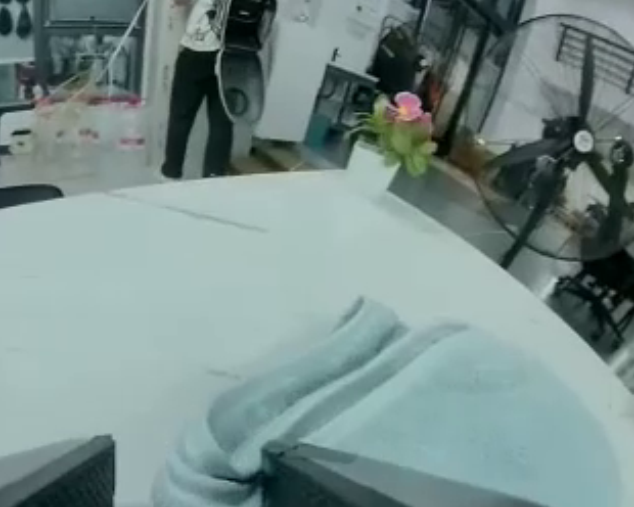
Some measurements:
The surface at (84, 45): less than 350cm from camera? Answer: Yes.
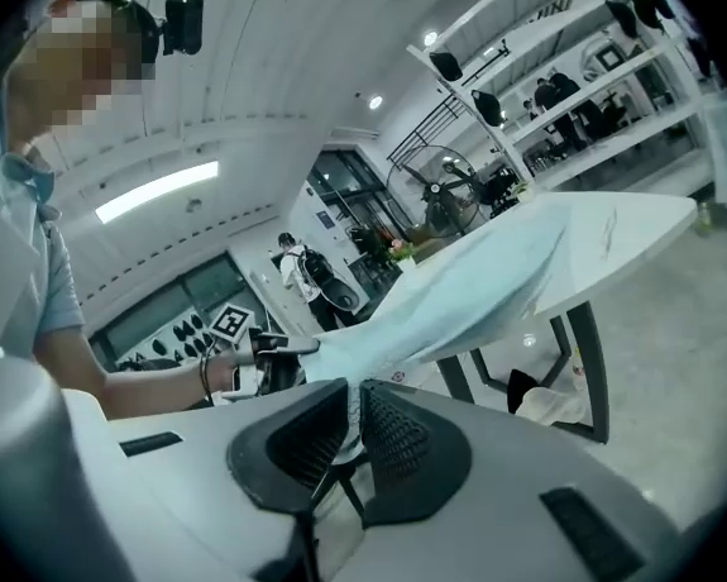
The surface at (247, 295): less than 100cm from camera? Answer: No.
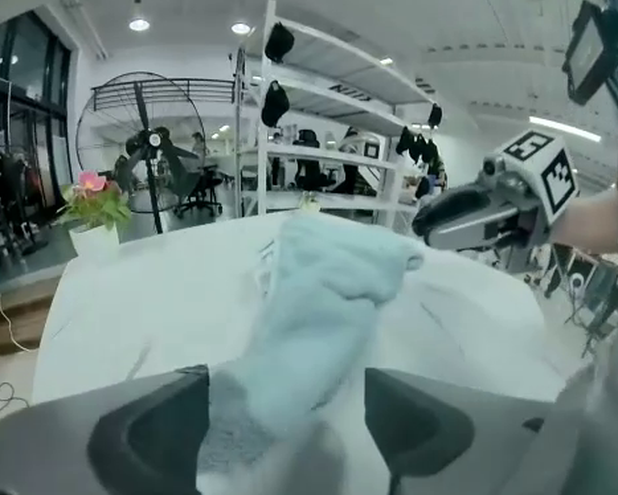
The surface at (409, 310): less than 51cm from camera? Answer: Yes.
